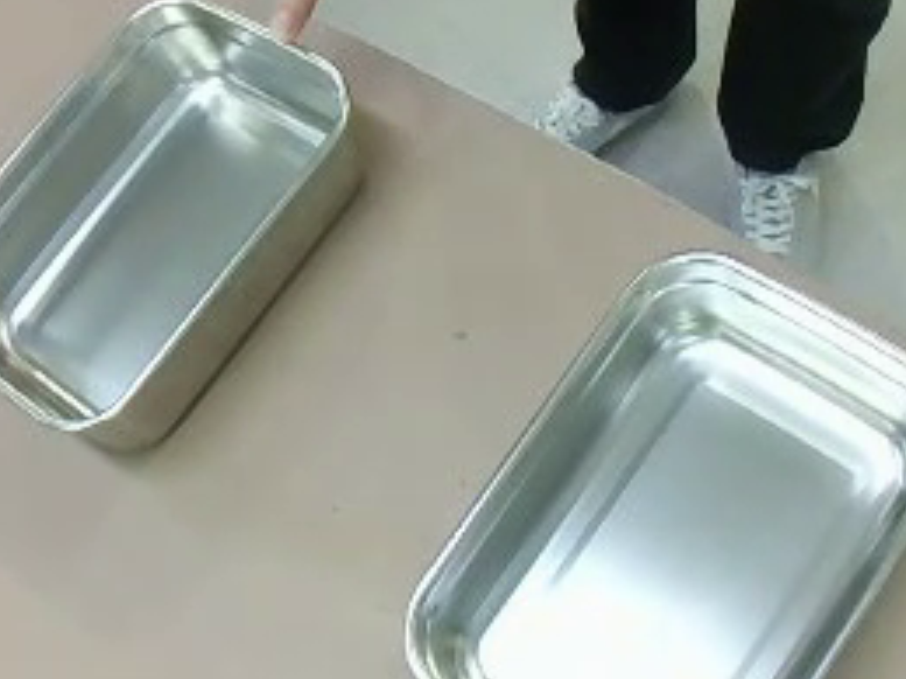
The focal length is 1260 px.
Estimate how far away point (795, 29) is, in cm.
113.8
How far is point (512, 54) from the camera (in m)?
1.63
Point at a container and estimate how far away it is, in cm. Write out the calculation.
Position in the image: (134, 236)
Opposite edges: (11, 394), (286, 44)
Size in pixels = √((286 - 11)² + (394 - 44)²) = 445 px
Real size ≈ 19.2 cm
Depth = focal length · real size / size in pixels = 1260 · 19.2 / 445 = 54.4 cm
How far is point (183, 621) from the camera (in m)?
0.50
